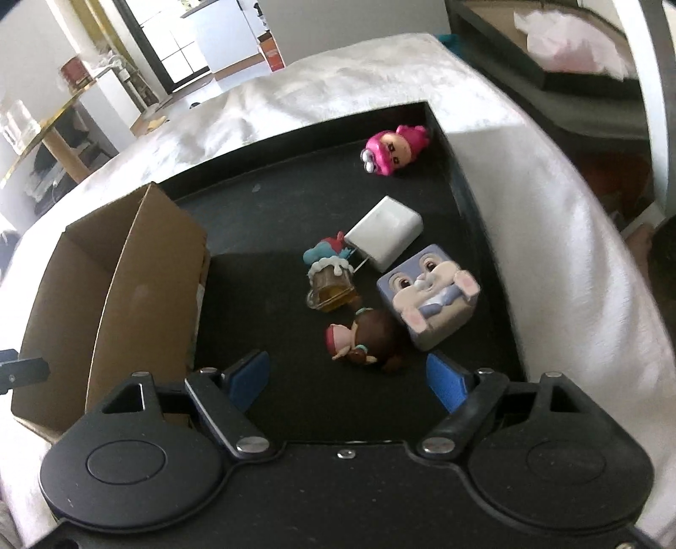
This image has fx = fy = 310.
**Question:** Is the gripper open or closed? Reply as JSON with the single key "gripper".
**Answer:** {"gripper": "open"}

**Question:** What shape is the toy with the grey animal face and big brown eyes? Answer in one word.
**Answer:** Cube

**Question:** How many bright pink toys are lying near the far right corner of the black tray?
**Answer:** There is one bright pink toy there.

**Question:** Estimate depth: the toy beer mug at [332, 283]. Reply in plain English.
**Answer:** Around 0.205 meters.

